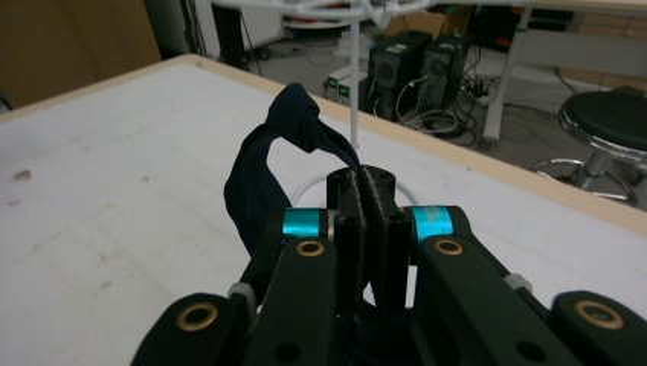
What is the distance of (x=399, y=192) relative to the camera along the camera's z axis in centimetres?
35.9

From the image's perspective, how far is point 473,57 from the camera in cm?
220.1

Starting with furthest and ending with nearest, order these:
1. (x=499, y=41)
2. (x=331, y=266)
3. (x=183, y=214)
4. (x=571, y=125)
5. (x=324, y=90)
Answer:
(x=499, y=41) → (x=324, y=90) → (x=571, y=125) → (x=183, y=214) → (x=331, y=266)

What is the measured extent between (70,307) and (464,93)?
6.424 feet

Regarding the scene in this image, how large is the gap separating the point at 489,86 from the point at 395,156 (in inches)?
68.13

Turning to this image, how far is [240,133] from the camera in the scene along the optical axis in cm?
46.5

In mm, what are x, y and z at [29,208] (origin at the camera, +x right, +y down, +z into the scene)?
(-319, 28, 359)

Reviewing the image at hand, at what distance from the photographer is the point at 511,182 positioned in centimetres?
37.1

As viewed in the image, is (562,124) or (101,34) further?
(101,34)

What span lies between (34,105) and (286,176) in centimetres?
49.1

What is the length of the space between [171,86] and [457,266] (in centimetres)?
64.0

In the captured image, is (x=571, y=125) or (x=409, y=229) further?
(x=571, y=125)

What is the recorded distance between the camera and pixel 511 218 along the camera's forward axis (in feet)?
1.076

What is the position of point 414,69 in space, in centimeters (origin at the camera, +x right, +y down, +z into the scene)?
(44.1, -54.7, 159.9)

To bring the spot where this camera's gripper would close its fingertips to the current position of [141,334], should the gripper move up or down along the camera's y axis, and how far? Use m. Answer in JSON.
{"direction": "down", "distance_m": 0.109}

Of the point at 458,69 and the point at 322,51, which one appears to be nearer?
the point at 458,69

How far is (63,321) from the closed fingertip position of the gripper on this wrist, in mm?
278

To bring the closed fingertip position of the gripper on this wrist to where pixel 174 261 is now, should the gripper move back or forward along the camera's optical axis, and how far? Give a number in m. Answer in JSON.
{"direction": "forward", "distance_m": 0.187}

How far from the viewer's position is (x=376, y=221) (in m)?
0.086

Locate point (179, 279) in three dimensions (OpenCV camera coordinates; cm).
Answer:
(-12.4, 8.4, 28.5)

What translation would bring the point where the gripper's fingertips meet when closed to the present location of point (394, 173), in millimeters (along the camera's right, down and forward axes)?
(74, -18, 275)

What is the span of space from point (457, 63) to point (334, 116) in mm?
1349

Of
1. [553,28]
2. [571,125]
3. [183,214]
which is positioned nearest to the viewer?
[183,214]

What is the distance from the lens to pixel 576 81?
1.933 metres

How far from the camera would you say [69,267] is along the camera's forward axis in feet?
0.974

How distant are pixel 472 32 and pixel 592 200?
7.599 ft

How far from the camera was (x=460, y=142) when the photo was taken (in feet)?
5.021
